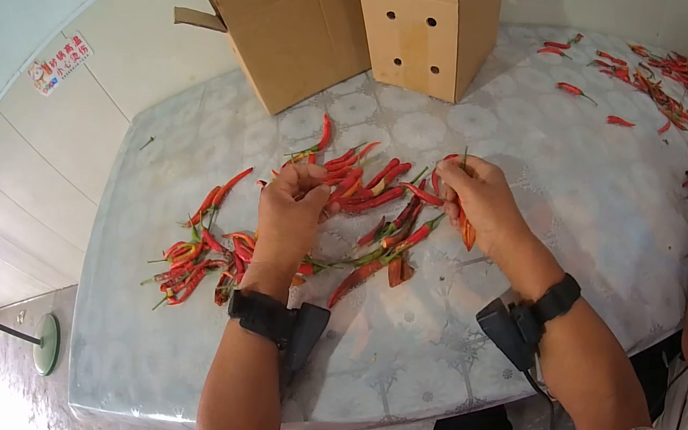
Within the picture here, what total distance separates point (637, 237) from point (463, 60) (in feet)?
1.119

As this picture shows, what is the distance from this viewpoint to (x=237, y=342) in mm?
268

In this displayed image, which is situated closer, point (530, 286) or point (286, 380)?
point (530, 286)

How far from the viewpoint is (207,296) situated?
384mm

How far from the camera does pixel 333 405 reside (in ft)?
0.940

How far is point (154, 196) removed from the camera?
19.95 inches

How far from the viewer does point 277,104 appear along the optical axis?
520mm

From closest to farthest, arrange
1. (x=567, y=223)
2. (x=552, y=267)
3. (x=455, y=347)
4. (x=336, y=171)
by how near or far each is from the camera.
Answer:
(x=552, y=267)
(x=455, y=347)
(x=567, y=223)
(x=336, y=171)

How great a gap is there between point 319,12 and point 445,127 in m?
0.261

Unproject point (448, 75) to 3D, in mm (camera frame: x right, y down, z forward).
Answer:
(150, -210, 434)

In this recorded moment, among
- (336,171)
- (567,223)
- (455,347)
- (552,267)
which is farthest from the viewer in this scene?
(336,171)

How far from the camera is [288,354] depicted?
0.294m

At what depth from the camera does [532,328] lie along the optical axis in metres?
0.238

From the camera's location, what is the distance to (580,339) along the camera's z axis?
0.697 ft

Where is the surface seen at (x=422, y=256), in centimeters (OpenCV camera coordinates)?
(8.7, 4.5, 35.2)

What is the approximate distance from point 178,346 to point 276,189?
0.240 metres

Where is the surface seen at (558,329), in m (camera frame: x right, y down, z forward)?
(0.191, 0.096, 0.231)

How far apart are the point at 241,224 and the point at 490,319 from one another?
0.333 meters

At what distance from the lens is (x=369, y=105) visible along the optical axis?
0.504 meters

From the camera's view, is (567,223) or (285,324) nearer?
(285,324)

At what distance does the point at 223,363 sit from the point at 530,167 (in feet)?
1.412

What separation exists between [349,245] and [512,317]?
199 mm
